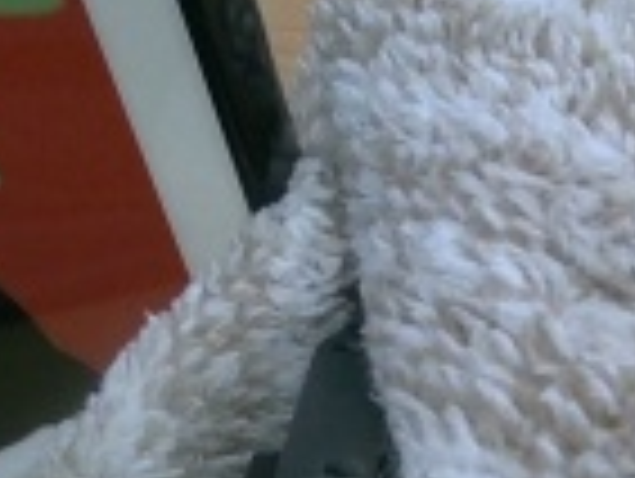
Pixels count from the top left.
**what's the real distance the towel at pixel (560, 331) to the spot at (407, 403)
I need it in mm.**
14

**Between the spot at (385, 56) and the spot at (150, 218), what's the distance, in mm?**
33

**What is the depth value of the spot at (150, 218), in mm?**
112

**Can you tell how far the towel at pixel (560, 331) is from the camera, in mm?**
77

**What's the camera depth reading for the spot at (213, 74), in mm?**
119

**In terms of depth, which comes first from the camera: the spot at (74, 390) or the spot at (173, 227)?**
spot at (173, 227)

